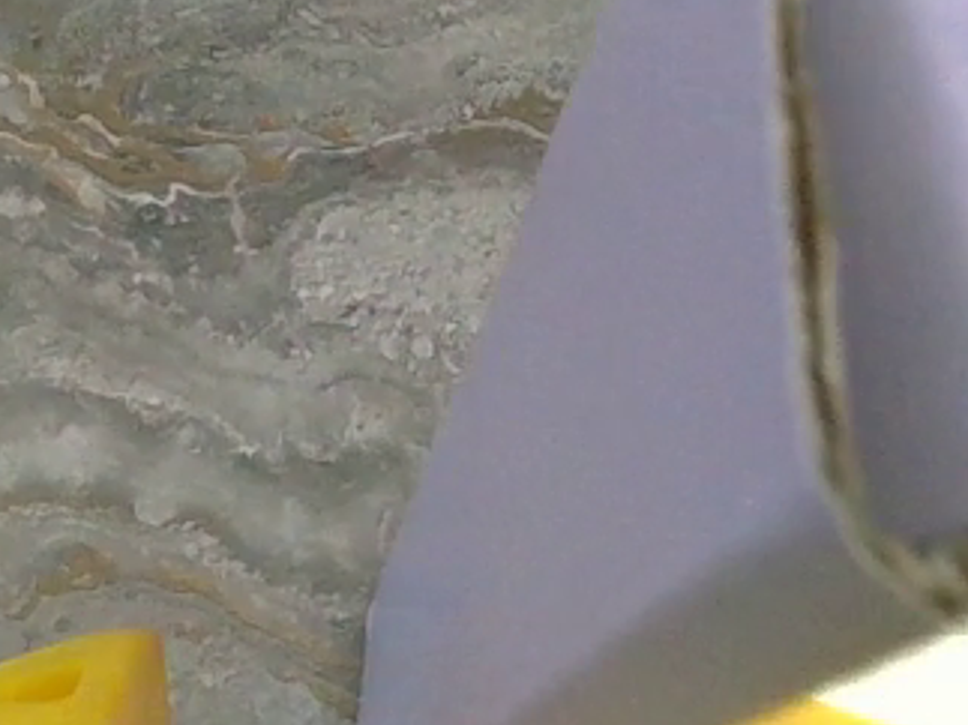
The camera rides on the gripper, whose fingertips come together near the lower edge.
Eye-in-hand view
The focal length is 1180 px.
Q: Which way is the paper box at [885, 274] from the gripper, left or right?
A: right
